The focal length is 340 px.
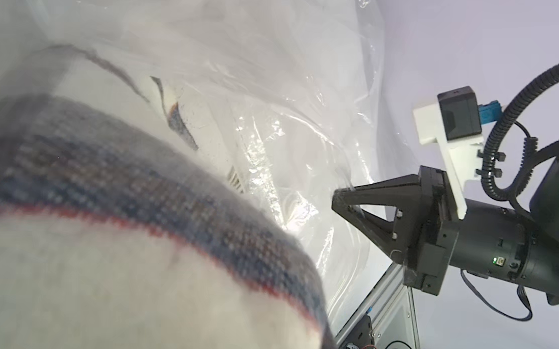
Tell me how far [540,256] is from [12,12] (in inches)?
17.64

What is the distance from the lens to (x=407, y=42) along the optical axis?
2.189 ft

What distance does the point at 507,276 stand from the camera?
0.266 m

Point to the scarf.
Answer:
(115, 304)

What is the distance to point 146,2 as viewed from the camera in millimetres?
344

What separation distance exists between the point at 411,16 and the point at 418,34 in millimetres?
36

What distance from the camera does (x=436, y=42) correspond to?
63.3cm

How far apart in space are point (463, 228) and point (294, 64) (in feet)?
1.084

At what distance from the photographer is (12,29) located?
0.272 m

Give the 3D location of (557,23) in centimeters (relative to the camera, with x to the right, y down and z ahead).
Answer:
(44.5, -22.7, 50.2)

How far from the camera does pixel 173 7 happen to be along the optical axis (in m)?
0.365

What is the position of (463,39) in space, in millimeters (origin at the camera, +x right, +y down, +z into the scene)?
(344, -237, 600)

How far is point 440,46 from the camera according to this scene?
630 millimetres

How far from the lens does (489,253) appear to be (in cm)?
26.2

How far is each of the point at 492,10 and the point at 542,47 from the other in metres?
0.101

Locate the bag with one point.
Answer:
(241,81)
